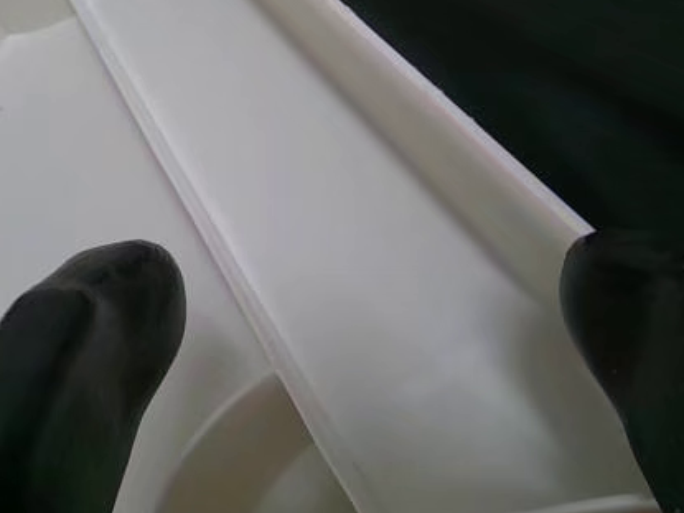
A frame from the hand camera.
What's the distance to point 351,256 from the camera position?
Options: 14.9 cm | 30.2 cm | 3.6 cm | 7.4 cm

14.9 cm

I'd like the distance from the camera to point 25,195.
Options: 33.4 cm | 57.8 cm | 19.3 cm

19.3 cm

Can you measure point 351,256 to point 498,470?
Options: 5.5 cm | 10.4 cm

5.5 cm

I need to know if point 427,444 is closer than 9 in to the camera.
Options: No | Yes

Yes

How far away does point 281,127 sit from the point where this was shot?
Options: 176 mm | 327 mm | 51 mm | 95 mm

176 mm

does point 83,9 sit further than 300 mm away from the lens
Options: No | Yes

No

